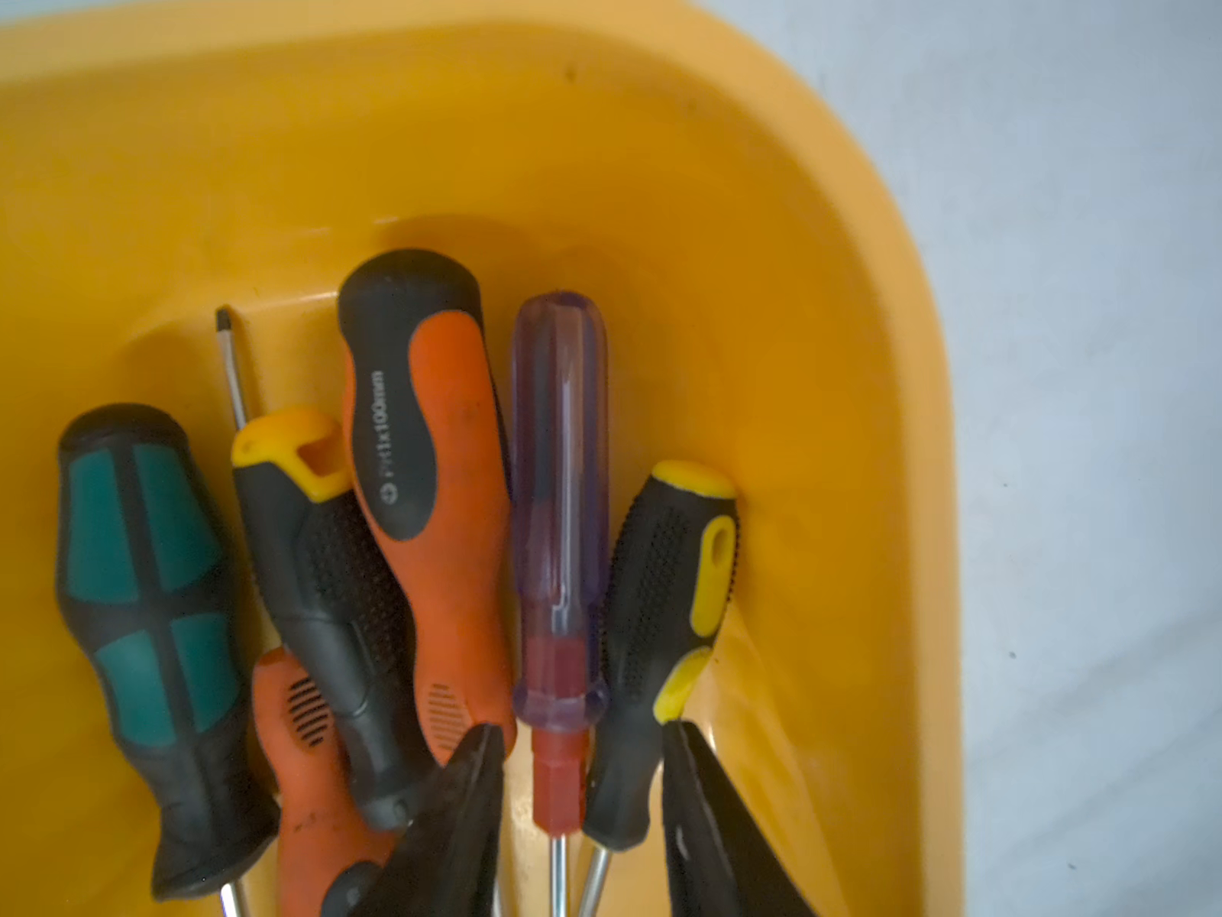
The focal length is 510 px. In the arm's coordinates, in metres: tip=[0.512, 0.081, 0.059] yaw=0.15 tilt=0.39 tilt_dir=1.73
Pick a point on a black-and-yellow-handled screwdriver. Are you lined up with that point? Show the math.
Black-and-yellow-handled screwdriver: at (661, 604)
Going straight down, the gripper lands at: (586, 727)
Error right in the image ≈ 0.014 m
Error up in the image ≈ 0.024 m
Image right, in the arm's axes = (cos(yaw), sin(yaw)) = (cos(0.15), sin(0.15)) = (0.989, 0.149)
Image up, in the arm's axes = (-sin(yaw), cos(yaw)) = (-0.149, 0.989)
Move = error right × image right + error up × image up = 0.014 × (0.989, 0.149) + 0.024 × (-0.149, 0.989) = (0.010, 0.026) m
Goal = tip + move = (0.512, 0.081) + (0.010, 0.026) = (0.522, 0.107) m
Distance to move = √(0.010² + 0.026²) = 0.028 m
Lined up (within 0.02 m)? 0.028 ≥ 0.02, so no
